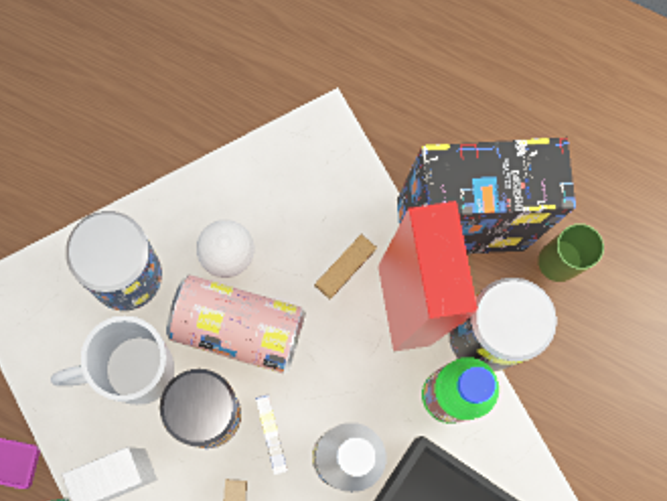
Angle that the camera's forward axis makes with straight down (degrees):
14
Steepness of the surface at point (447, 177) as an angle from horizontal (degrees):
0
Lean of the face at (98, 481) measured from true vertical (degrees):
90
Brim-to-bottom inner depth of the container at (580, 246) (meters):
0.06
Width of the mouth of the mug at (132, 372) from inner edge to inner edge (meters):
0.07
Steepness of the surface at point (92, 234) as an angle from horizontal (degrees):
1
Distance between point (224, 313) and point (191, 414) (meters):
0.11
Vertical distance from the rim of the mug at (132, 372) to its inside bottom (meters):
0.09
